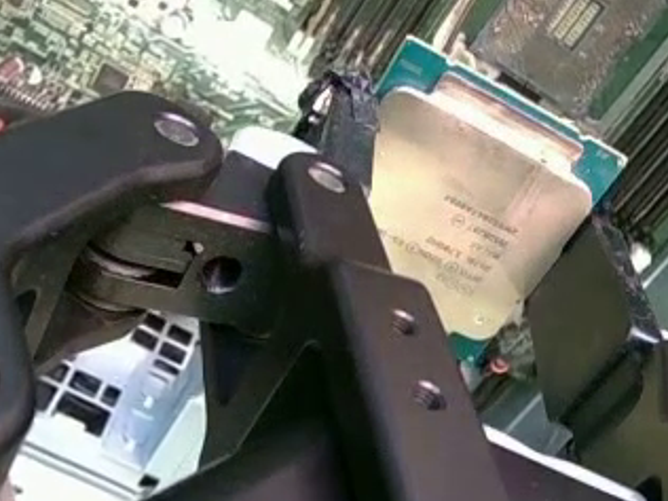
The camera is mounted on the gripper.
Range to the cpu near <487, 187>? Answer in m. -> Somewhere near 0.148 metres.
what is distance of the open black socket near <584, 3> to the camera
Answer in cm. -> Close to 29.4 centimetres.
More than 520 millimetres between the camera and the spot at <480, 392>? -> No.
